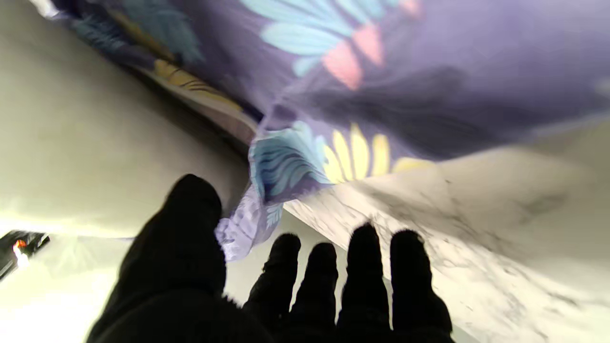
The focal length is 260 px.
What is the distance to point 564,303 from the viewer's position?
0.13 m

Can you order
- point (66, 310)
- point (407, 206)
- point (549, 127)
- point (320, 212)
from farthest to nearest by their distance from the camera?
point (66, 310) > point (320, 212) > point (407, 206) > point (549, 127)

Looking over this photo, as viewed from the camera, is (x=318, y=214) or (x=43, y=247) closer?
(x=318, y=214)

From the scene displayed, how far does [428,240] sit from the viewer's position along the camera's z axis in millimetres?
178

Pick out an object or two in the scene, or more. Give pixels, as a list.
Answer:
- pillowcase [248, 218]

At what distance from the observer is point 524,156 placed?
0.08 metres

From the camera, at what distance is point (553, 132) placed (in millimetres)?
67

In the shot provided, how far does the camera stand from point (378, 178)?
151 millimetres

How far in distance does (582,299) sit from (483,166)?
0.09m

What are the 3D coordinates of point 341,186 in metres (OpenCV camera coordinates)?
(0.033, 0.004, 0.200)

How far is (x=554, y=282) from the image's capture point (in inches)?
4.72

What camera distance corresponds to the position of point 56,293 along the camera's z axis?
0.66 metres

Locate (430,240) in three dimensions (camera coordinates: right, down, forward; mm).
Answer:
(89, 40, 175)

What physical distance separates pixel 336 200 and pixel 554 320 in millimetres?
159

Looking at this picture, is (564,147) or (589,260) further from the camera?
(589,260)

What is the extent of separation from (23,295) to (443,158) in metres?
1.04

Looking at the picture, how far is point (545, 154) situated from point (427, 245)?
0.13 m

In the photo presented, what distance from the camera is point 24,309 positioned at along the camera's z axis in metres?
0.66
